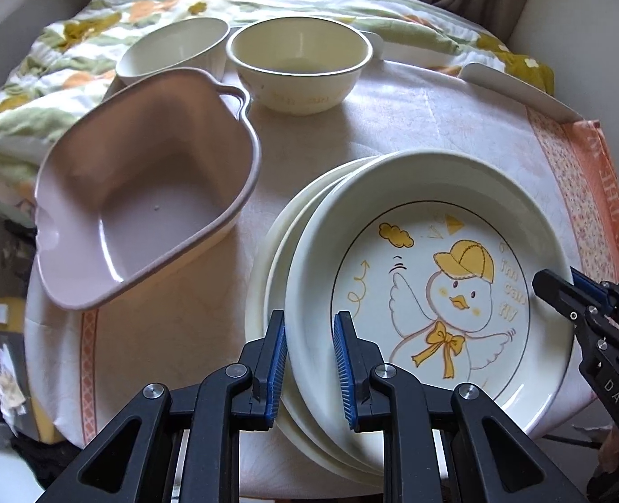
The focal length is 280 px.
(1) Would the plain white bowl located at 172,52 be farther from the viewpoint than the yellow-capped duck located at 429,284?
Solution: yes
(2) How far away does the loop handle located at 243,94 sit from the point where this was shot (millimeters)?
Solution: approx. 135mm
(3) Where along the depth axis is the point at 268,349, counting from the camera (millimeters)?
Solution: approx. 90mm
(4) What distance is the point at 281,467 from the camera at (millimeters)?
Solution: approx. 124mm
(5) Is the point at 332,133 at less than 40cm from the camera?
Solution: yes
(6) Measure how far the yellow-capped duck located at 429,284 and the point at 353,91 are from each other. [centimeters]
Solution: approx. 18.7cm
